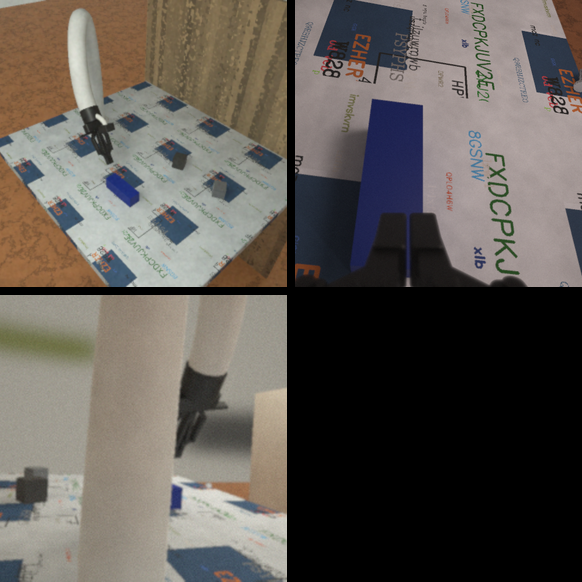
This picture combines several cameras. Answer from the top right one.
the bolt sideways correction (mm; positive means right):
190
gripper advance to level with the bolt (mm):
214
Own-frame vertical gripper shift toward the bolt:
up
